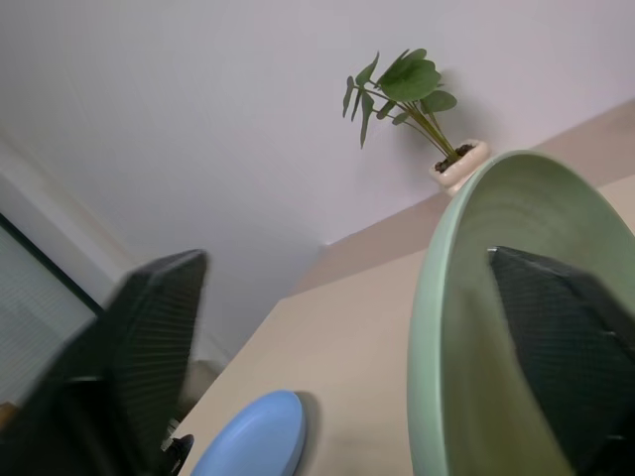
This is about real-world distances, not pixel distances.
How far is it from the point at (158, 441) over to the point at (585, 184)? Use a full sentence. The segment joining the point at (158, 441) and the point at (585, 184) has a length of 18.2 cm.
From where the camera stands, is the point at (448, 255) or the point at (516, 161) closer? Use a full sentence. For the point at (448, 255) versus the point at (516, 161), closer to the camera is the point at (448, 255).
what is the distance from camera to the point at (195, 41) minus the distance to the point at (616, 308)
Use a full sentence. The range offset of the point at (195, 41) beyond the point at (616, 308) is 75.7 cm.
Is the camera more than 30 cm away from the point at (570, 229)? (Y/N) N
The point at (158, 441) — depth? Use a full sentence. The camera sees the point at (158, 441) at a depth of 7.0 cm.
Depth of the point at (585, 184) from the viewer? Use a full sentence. The distance between the lens and the point at (585, 184) is 16.5 cm.
